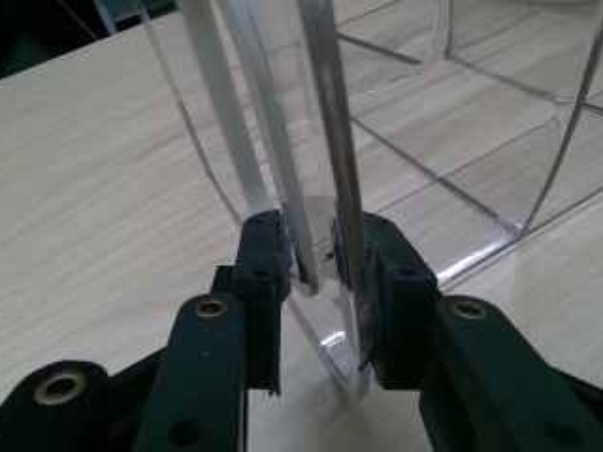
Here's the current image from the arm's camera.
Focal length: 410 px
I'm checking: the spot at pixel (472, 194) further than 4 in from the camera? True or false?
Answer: True
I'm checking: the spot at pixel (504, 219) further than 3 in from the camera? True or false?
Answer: True
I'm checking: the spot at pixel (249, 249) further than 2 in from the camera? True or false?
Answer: True
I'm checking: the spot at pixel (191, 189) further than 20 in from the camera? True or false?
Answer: False
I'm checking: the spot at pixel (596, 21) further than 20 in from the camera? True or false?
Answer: False
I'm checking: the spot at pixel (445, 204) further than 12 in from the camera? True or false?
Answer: False
